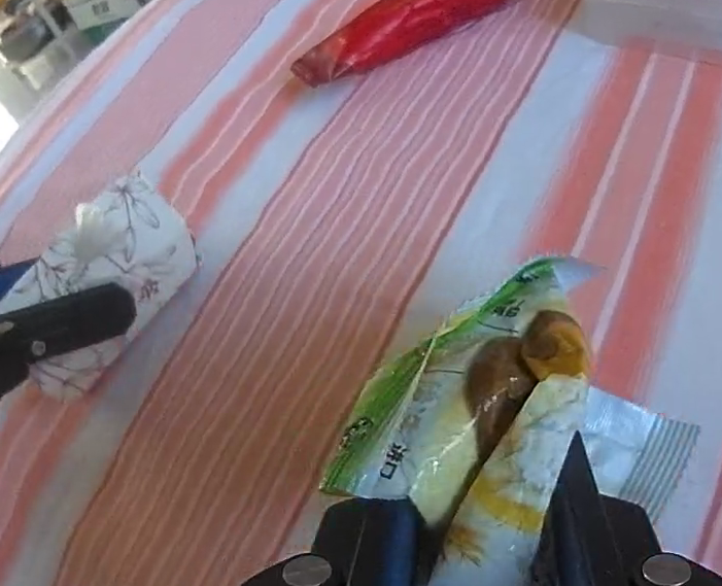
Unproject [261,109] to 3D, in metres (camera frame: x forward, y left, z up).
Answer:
(0.307, 0.052, 0.091)

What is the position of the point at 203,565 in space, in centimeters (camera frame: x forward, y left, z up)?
(18.0, 5.1, -8.3)

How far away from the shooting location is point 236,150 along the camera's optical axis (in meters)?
0.295

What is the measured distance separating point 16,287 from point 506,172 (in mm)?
177

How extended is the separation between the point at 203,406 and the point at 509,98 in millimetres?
166

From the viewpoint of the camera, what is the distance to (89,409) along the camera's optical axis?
0.237 meters

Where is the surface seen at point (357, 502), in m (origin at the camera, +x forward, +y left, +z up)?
(0.097, 0.001, -0.033)

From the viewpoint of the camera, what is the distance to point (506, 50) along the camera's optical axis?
10.27 inches

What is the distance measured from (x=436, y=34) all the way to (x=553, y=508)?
243mm

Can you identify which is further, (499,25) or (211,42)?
(211,42)

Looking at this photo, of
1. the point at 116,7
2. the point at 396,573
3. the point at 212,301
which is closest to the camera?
the point at 396,573

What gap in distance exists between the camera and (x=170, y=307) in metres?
0.249

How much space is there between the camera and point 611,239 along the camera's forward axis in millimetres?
187

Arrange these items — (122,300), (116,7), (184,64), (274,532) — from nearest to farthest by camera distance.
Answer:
1. (274,532)
2. (122,300)
3. (184,64)
4. (116,7)

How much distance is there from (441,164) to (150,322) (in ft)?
0.432

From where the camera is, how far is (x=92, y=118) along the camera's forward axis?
0.383 metres

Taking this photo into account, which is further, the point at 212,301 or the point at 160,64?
the point at 160,64

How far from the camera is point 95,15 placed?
1.639m

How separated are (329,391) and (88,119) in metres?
0.291

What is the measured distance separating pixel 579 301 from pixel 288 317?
0.325ft

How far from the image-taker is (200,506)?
0.192 metres

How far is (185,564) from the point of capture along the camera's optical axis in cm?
18.2
